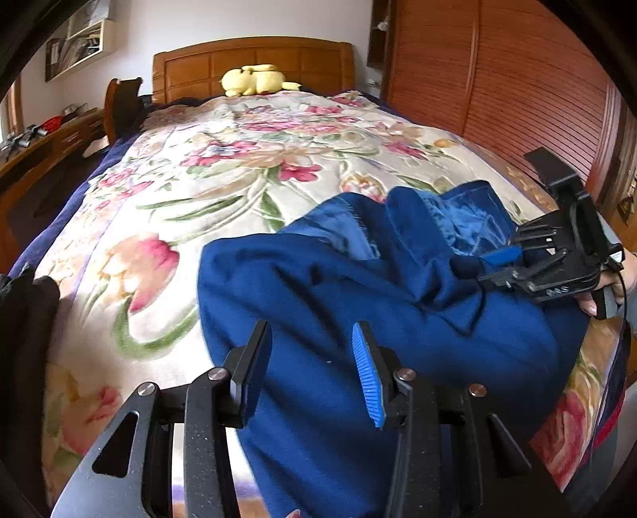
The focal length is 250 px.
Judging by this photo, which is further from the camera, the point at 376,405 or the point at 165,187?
the point at 165,187

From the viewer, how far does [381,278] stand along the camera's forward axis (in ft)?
0.724

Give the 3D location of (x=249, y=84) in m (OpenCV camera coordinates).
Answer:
(-0.357, -1.007, 1.031)

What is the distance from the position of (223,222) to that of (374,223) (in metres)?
0.198

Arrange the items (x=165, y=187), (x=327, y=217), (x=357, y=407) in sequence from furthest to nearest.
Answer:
(x=165, y=187) → (x=327, y=217) → (x=357, y=407)

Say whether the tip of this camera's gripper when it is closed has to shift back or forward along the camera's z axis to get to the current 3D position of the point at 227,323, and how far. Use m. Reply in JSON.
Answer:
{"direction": "forward", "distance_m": 0.042}

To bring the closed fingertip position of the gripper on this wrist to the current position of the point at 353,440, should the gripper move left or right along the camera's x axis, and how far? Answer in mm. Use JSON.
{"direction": "right", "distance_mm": 23}

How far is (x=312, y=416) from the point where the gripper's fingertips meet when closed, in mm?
55

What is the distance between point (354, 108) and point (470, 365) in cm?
120.0

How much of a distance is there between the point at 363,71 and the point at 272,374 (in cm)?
198.4

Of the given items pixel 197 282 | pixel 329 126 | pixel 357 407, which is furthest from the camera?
pixel 329 126

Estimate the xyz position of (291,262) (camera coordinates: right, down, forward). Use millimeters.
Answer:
(-21, -6, 221)

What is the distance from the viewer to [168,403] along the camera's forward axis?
2.48 inches

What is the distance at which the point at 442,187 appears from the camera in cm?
45.5

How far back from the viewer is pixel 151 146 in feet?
2.038

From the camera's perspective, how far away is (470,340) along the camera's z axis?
18.0 cm

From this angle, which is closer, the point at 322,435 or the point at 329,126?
the point at 322,435

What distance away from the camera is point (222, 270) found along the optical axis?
0.214m

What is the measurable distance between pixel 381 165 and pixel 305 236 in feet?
1.158

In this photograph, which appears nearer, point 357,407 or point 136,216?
point 357,407

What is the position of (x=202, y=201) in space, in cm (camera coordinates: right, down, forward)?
(-18.1, -10.8, 35.2)

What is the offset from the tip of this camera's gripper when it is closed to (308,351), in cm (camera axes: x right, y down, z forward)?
(-0.4, 2.2, 3.3)

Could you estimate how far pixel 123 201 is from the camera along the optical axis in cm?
36.4

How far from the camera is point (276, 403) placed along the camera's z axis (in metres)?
0.134

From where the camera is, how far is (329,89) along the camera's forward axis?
133.5 centimetres

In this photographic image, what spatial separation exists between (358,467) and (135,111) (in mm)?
1478

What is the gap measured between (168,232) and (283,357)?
0.818 ft
